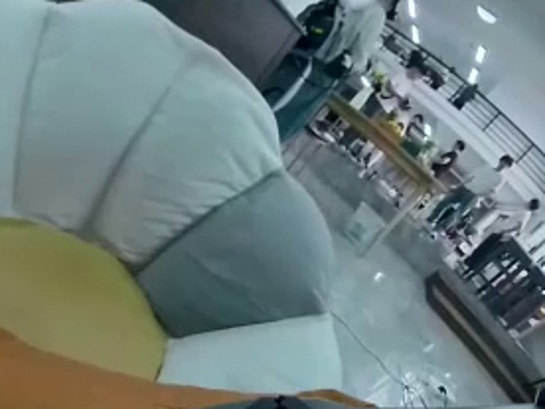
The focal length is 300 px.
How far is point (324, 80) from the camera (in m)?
1.54
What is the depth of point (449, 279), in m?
2.82
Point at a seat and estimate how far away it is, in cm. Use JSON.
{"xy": [89, 119], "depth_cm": 37.9}
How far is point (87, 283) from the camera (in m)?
0.38
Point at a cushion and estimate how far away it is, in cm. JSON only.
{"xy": [255, 261], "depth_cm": 44.7}
